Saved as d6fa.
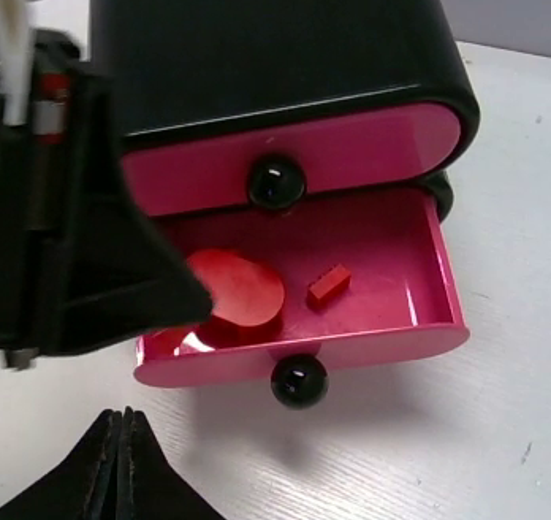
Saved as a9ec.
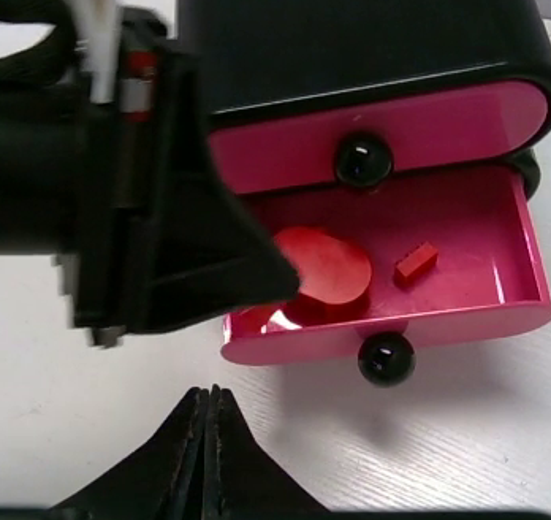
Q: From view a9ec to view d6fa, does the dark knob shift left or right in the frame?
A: Left
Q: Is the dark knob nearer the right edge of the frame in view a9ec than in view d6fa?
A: Yes
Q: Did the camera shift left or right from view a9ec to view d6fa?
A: Right
